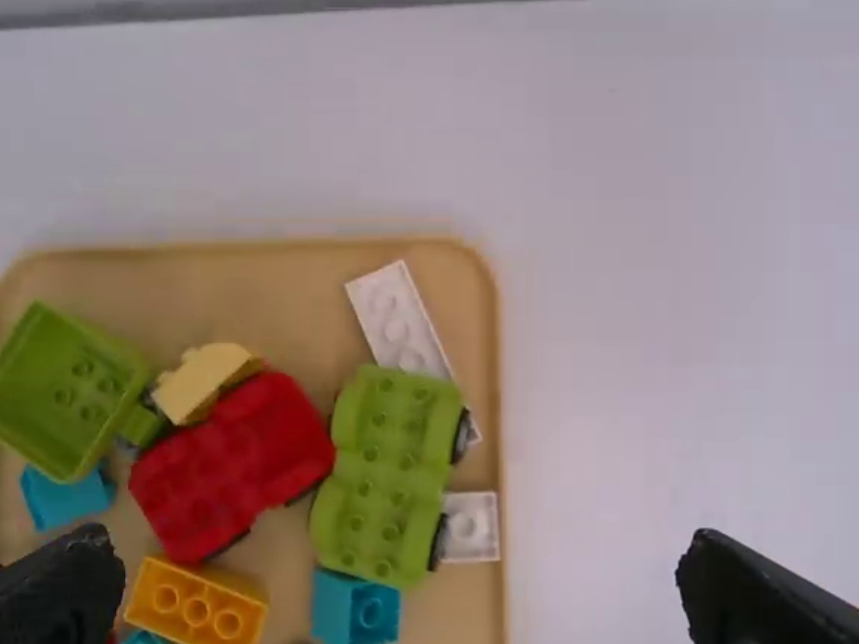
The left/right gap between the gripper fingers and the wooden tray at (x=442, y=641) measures 2.2 cm to the right.
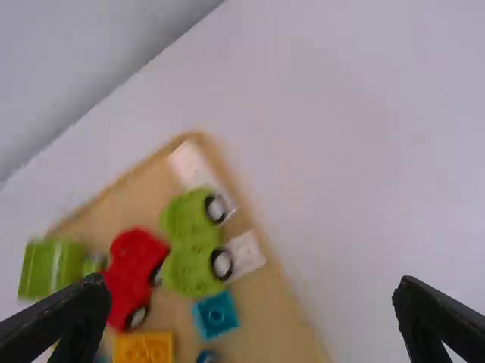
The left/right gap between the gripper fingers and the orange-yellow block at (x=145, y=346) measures 9.5 cm to the left.
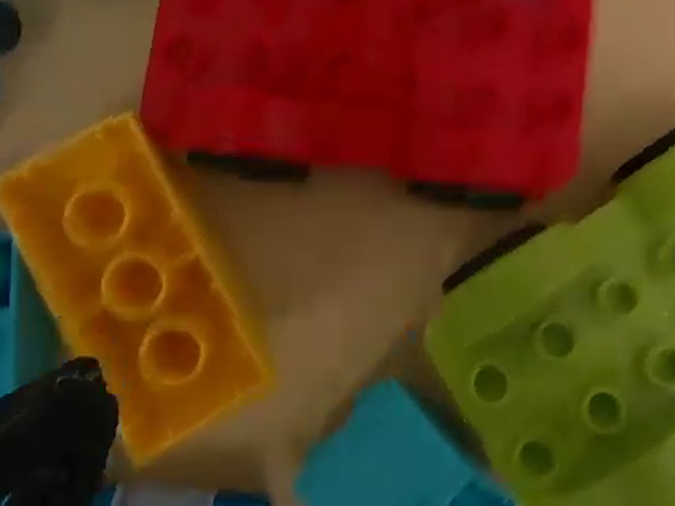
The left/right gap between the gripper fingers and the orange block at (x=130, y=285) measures 5.7 cm to the left.
